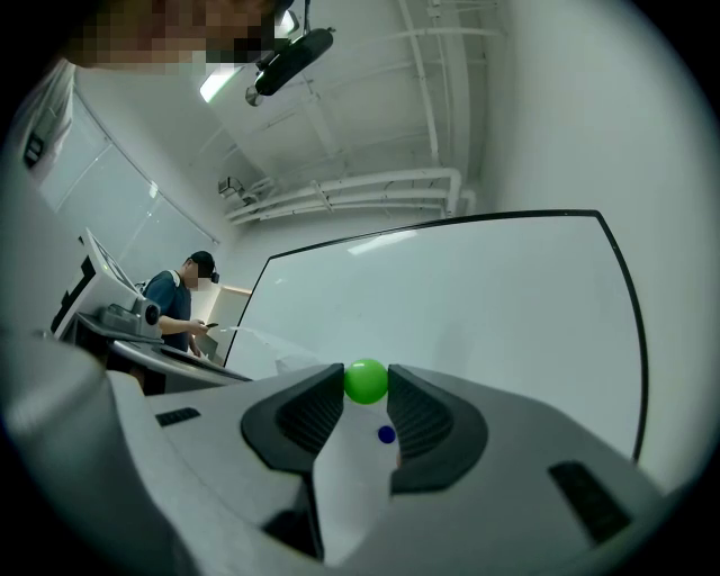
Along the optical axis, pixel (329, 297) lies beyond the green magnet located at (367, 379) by 0.332 m.
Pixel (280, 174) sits 2.564 m from the camera.
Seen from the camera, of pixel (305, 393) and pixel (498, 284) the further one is pixel (498, 284).
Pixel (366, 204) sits 1.782 m from the camera.
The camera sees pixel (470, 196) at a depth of 1.239 m.
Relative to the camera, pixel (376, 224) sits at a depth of 1.793 m.
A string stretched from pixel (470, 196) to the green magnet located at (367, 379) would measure 1.698 m.
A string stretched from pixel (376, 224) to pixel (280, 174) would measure 2.216 m.
